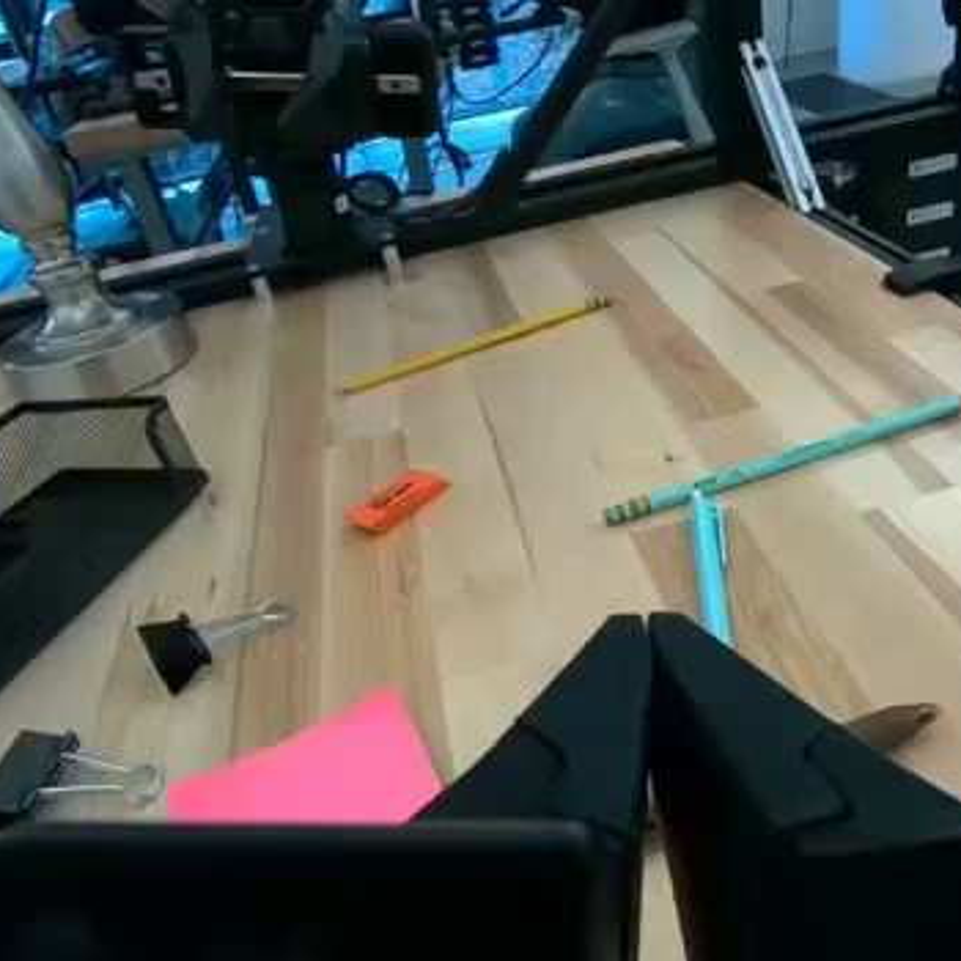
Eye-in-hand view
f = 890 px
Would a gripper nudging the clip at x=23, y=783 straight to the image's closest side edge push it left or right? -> left
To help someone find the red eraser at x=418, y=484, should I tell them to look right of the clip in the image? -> yes
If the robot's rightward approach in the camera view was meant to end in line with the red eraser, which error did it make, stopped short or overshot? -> overshot
